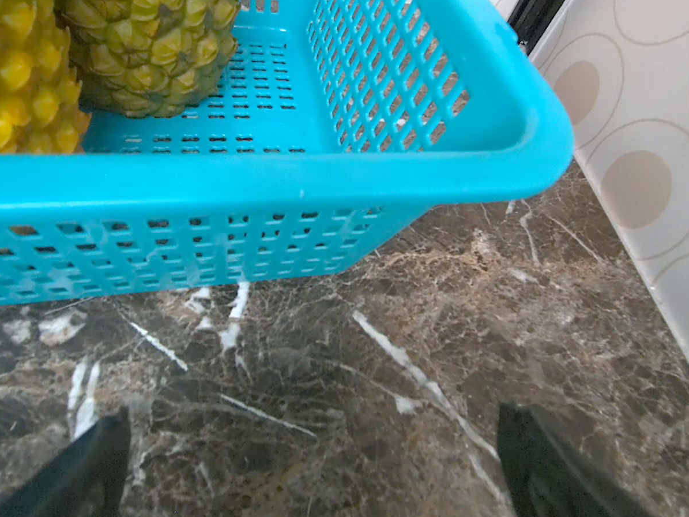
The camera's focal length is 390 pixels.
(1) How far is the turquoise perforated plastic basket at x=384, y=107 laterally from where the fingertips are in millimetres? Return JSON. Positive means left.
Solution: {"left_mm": -32}
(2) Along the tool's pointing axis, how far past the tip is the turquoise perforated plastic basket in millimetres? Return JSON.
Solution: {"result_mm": 126}
